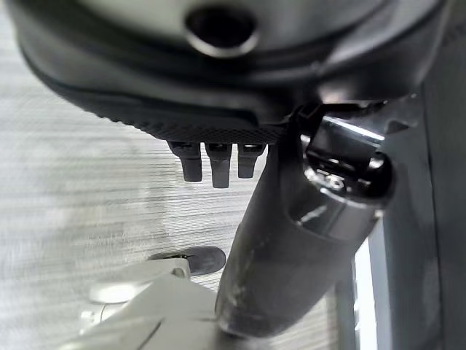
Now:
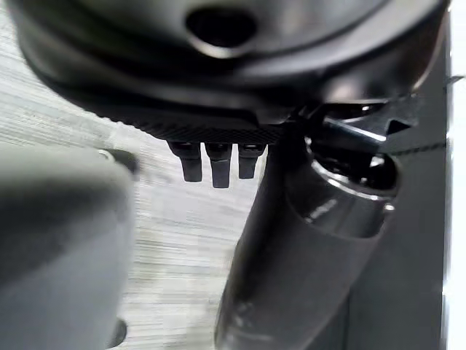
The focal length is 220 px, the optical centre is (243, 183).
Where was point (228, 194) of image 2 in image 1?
hidden
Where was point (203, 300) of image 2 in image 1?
hidden
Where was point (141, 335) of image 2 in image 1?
hidden
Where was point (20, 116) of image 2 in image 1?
hidden
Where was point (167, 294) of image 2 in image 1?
hidden
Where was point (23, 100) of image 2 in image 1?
hidden
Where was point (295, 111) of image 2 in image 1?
on the gripper
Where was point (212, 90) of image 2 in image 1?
on the gripper
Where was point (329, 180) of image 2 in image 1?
moved
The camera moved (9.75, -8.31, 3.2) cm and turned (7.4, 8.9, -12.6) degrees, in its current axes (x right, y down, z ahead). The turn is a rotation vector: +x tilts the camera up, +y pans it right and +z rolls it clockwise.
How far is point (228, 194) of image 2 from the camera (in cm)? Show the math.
In image 1: hidden, so can't triangulate
Depth: about 69.6 cm
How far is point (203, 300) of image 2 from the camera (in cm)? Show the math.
In image 1: hidden, so can't triangulate
Depth: about 65.5 cm
